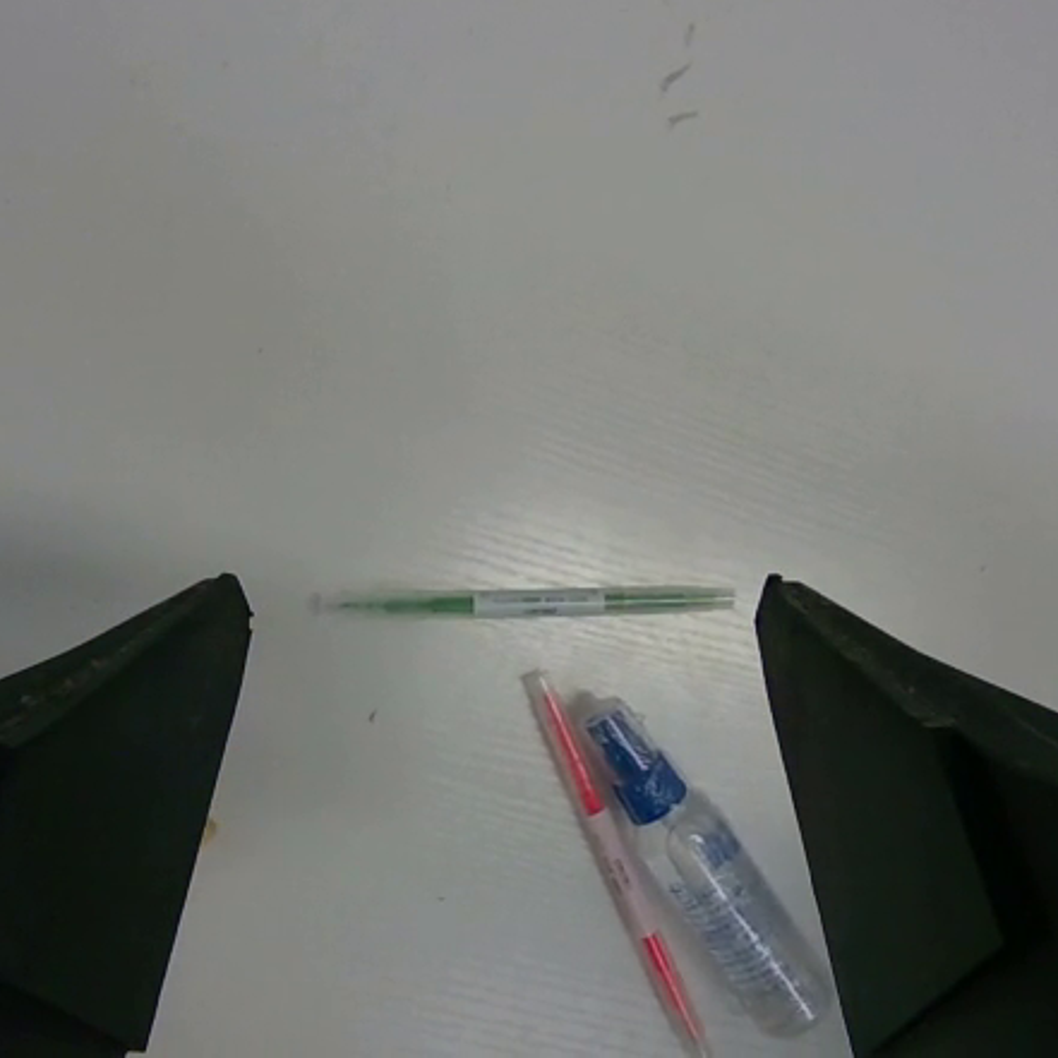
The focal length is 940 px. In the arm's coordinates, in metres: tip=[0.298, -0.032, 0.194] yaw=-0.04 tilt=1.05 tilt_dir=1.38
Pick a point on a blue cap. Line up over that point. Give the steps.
Blue cap: at (648, 790)
Where the gripper would land: (385, 620)
Error right in the image ~ 0.088 m
Error up in the image ~ -0.059 m
Image right, in the arm's axes = (cos(yaw), sin(yaw)) = (cos(-0.04), sin(-0.04)) = (0.999, -0.040)
Image up, in the arm's axes = (-sin(yaw), cos(yaw)) = (0.040, 0.999)
Move = error right * image right + error up * image up = 0.088 * (0.999, -0.040) + (-0.059) * (0.040, 0.999) = (0.086, -0.062) m
Goal = tip + move = (0.298, -0.032) + (0.086, -0.062) = (0.384, -0.094) m
Length of the move = sqrt(0.086**2 + (-0.062)**2) = 0.106 m
Lined up before the move (within 0.02 m)? 0.106 >= 0.02, so no
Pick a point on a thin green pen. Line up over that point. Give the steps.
Thin green pen: at (524, 603)
Where the gripper would land: (385, 620)
Error right in the image ~ 0.049 m
Error up in the image ~ 0.006 m
Image right, in the arm's axes = (cos(yaw), sin(yaw)) = (cos(-0.04), sin(-0.04)) = (0.999, -0.040)
Image up, in the arm's axes = (-sin(yaw), cos(yaw)) = (0.040, 0.999)
Move = error right * image right + error up * image up = 0.049 * (0.999, -0.040) + 0.006 * (0.040, 0.999) = (0.049, 0.004) m
Goal = tip + move = (0.298, -0.032) + (0.049, 0.004) = (0.347, -0.028) m
Length of the move = sqrt(0.049**2 + 0.004**2) = 0.049 m
Lined up before the move (within 0.02 m)? 0.049 >= 0.02, so no
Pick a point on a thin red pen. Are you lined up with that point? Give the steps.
Thin red pen: at (610, 848)
Where the gripper would land: (385, 620)
Error right in the image ~ 0.080 m
Error up in the image ~ -0.081 m
Image right, in the arm's axes = (cos(yaw), sin(yaw)) = (cos(-0.04), sin(-0.04)) = (0.999, -0.040)
Image up, in the arm's axes = (-sin(yaw), cos(yaw)) = (0.040, 0.999)
Move = error right * image right + error up * image up = 0.080 * (0.999, -0.040) + (-0.081) * (0.040, 0.999) = (0.077, -0.084) m
Goal = tip + move = (0.298, -0.032) + (0.077, -0.084) = (0.375, -0.116) m
Length of the move = sqrt(0.077**2 + (-0.084)**2) = 0.114 m
Lined up (within 0.02 m)? 0.114 >= 0.02, so no
